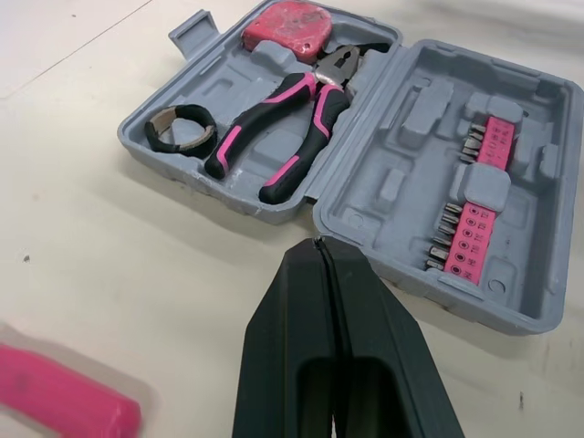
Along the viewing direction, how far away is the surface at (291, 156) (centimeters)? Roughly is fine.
21 cm
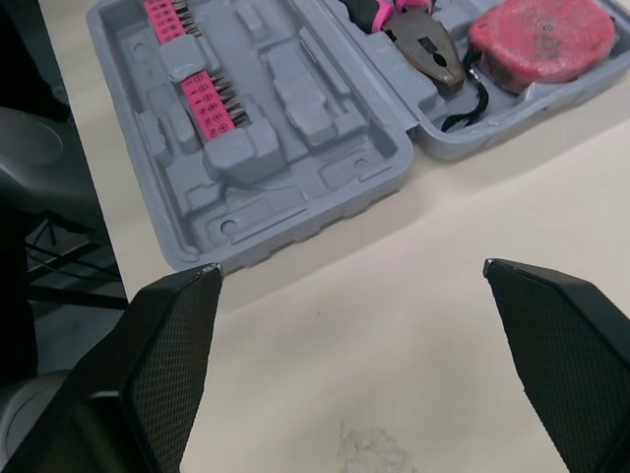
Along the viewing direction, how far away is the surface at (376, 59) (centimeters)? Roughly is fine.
20 cm
